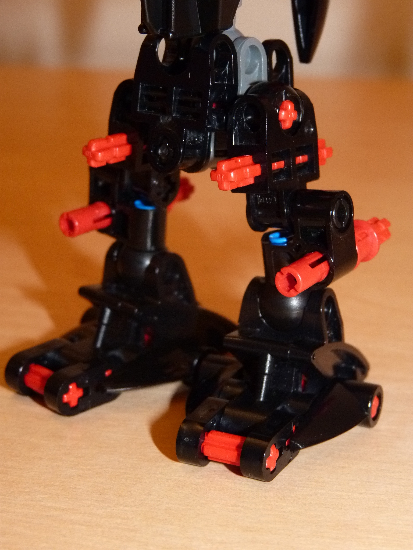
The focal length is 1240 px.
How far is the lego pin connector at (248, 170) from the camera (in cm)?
20.7
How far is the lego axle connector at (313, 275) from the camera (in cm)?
20.8
